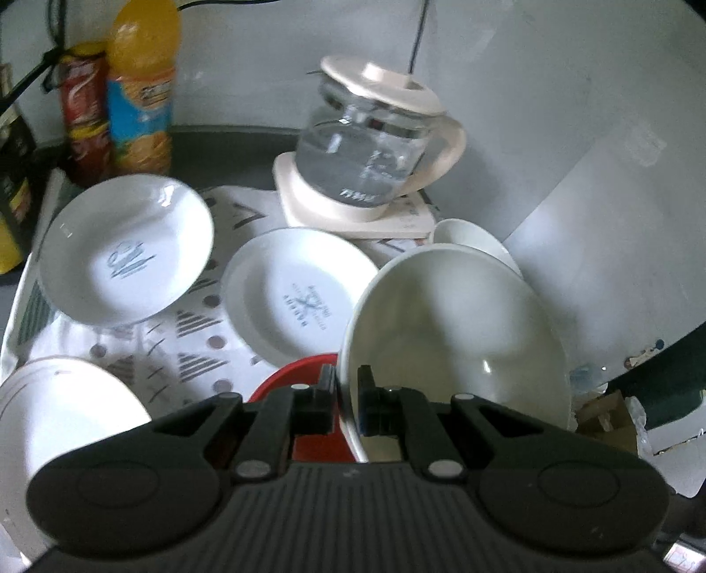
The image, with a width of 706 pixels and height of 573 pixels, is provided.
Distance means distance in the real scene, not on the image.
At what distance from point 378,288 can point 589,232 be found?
35.66 inches

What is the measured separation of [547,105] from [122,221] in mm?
800

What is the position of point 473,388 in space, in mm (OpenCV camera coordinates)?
(85, 65, 209)

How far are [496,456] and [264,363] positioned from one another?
27.7 cm

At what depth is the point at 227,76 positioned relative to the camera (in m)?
0.345

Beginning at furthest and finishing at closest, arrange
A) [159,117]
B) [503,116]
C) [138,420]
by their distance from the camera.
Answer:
1. [503,116]
2. [159,117]
3. [138,420]

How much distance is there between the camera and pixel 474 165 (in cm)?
66.3

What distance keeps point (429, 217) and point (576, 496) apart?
48.6cm

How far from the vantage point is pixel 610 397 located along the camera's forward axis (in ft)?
3.262

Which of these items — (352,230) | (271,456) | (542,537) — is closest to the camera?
(542,537)

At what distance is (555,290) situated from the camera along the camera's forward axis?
878mm

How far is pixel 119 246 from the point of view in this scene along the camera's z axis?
1.011 ft

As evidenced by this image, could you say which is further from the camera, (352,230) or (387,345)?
(352,230)

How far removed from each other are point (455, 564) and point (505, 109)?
70.5 centimetres

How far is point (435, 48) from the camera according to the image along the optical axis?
385mm

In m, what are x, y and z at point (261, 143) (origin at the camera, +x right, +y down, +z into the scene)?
(-0.129, -0.222, 0.441)

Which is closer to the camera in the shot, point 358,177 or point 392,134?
point 392,134

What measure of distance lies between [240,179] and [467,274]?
13.67 inches

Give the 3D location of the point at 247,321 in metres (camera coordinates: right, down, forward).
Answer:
(-0.101, 0.028, 0.315)

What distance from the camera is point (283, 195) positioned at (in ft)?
1.356

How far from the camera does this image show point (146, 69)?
228 millimetres

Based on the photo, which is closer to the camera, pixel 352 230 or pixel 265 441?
pixel 265 441

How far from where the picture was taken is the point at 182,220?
0.341 metres
